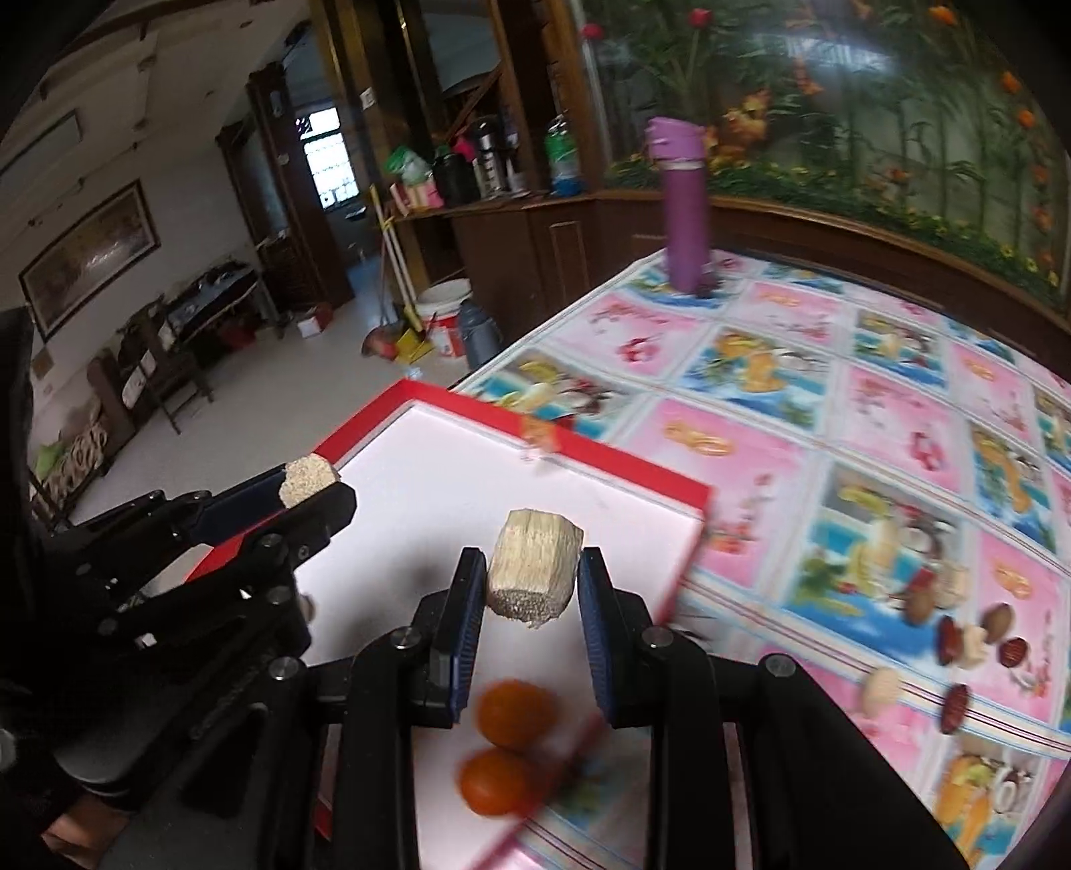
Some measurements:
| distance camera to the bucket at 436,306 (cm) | 177.6 |
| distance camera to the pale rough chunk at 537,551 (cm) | 11.0 |
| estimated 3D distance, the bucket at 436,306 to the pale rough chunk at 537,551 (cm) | 185.5 |
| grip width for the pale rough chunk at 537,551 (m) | 0.024 |
